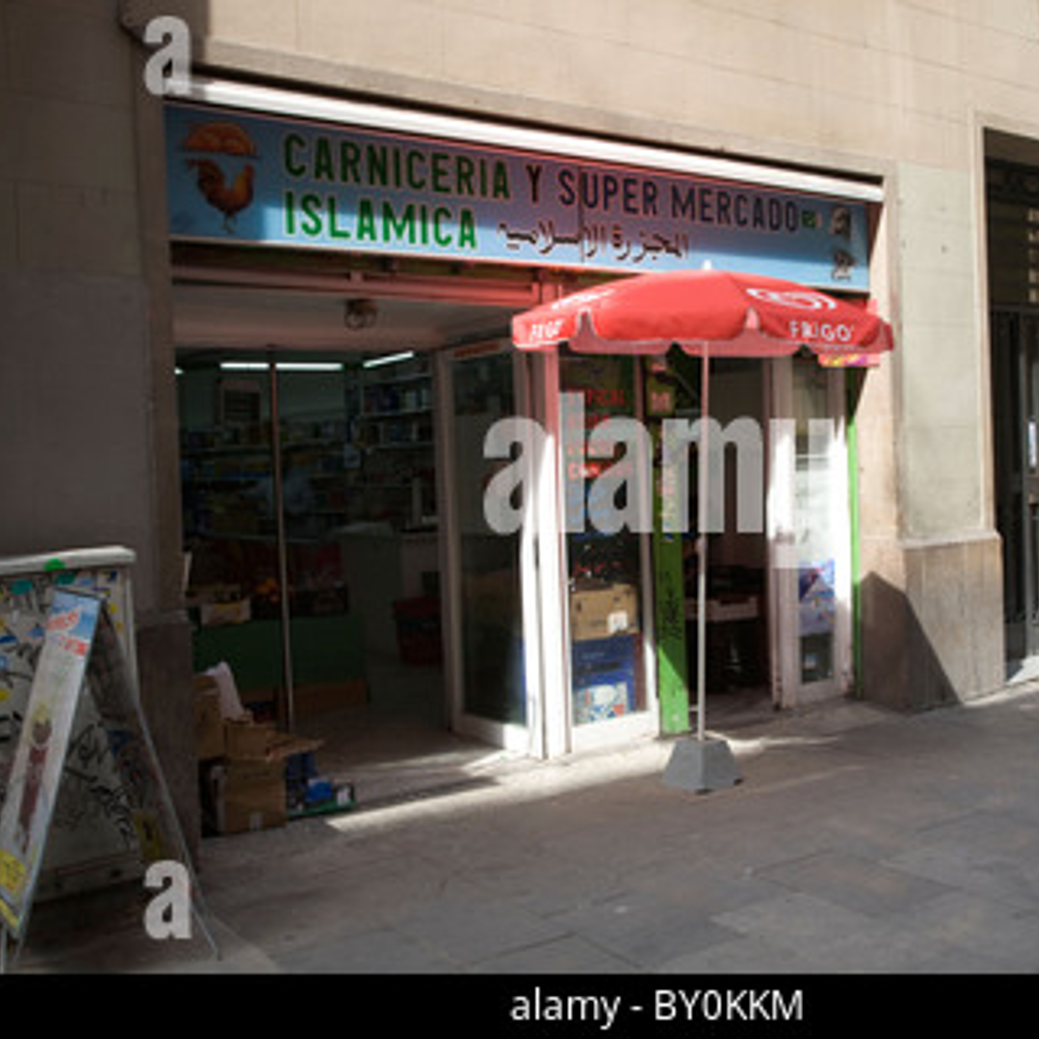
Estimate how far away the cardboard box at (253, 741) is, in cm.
602.3
